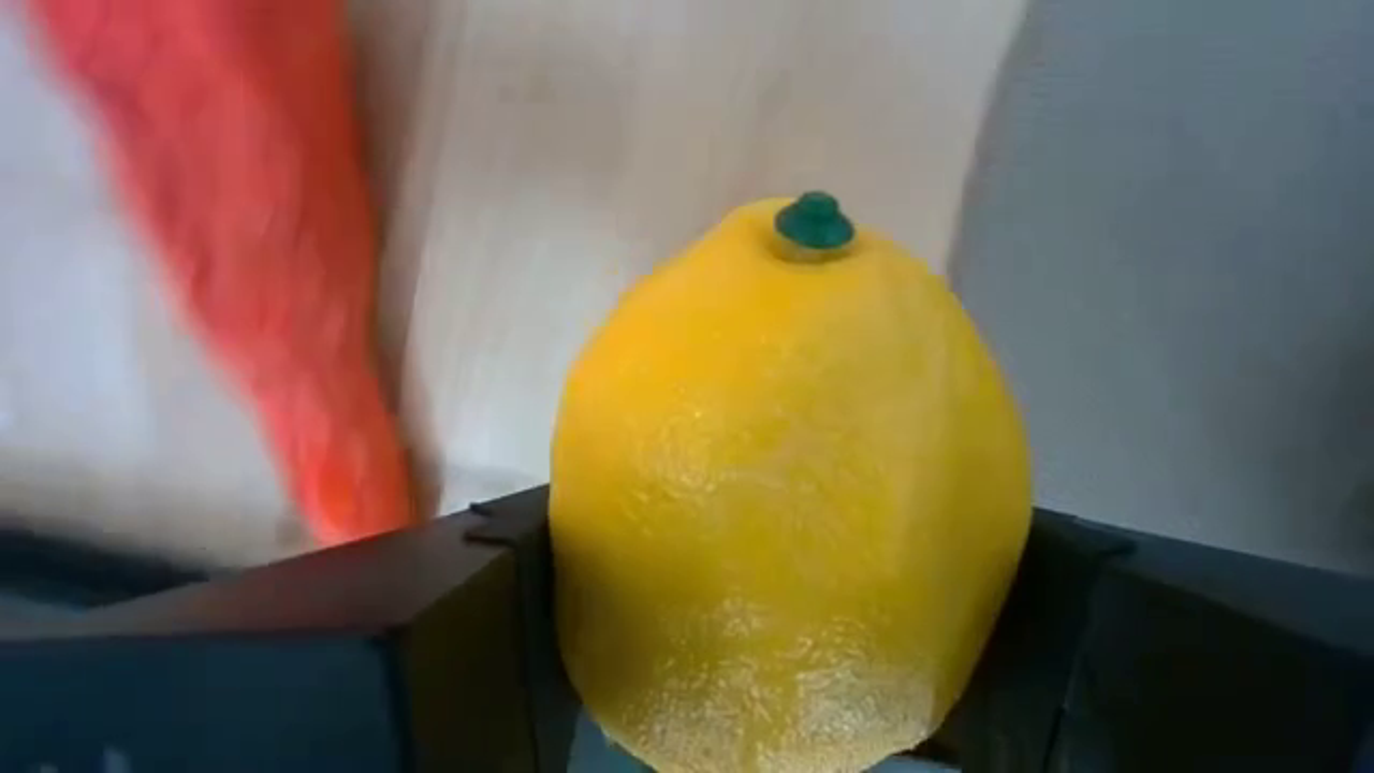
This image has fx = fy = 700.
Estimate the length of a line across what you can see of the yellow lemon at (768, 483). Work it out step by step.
Physical size ≈ 5.1 cm
Edges: (552, 483), (1029, 483)
Size in the image = 1029 - 552 = 477 px
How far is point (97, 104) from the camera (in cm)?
8.4
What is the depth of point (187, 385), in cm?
13.9
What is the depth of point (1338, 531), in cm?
15.3
